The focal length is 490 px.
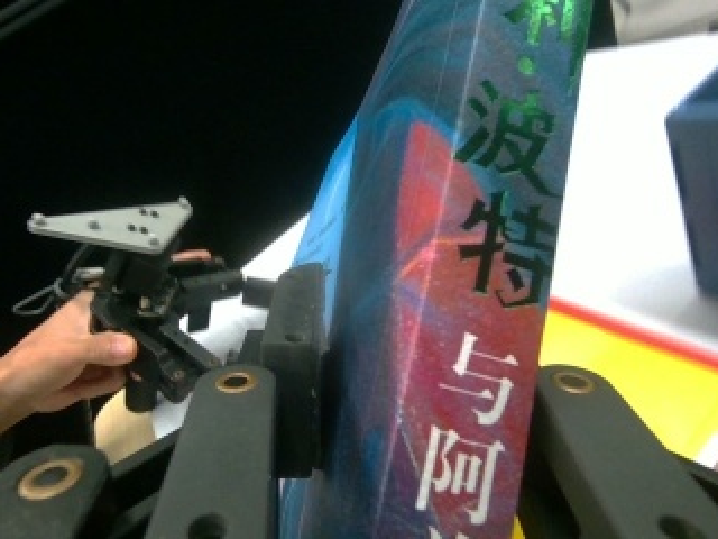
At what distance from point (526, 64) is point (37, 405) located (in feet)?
1.22

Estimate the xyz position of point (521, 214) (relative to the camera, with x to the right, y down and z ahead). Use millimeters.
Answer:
(21, -7, 64)

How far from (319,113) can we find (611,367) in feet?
3.91

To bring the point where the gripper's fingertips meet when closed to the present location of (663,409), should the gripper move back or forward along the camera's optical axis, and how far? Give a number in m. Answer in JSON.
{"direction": "forward", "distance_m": 0.050}

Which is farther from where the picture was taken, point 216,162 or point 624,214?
point 216,162

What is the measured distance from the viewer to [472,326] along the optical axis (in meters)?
0.06

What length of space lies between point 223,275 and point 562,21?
0.33 metres

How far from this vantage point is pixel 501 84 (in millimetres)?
66

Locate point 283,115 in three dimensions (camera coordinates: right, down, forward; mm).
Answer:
(-191, -389, 1225)

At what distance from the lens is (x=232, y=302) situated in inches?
17.32

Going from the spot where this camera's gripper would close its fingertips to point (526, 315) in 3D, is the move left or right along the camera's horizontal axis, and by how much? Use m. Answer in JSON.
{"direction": "right", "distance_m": 0.019}

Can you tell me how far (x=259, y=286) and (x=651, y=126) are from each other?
11.57 inches

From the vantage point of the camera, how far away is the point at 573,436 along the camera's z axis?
63 millimetres

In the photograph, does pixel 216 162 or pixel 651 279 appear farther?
pixel 216 162

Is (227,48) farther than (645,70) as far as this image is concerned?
Yes

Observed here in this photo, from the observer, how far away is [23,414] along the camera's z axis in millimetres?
321

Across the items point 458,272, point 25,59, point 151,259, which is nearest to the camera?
point 458,272

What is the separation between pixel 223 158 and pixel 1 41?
0.48 meters

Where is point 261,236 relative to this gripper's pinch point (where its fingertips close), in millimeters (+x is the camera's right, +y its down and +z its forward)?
(-260, -93, 1163)

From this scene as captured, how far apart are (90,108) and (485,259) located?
1158 millimetres

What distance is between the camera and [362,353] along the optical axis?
7.3cm

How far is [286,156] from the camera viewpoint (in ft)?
4.11

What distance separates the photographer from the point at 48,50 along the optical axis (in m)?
0.94

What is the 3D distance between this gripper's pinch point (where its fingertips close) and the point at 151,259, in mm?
211

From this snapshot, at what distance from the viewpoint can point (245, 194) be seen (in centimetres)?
122.4

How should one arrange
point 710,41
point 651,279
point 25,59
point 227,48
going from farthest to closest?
point 227,48 > point 25,59 > point 710,41 > point 651,279

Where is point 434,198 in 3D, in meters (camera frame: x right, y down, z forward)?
(0.010, -0.009, 0.065)
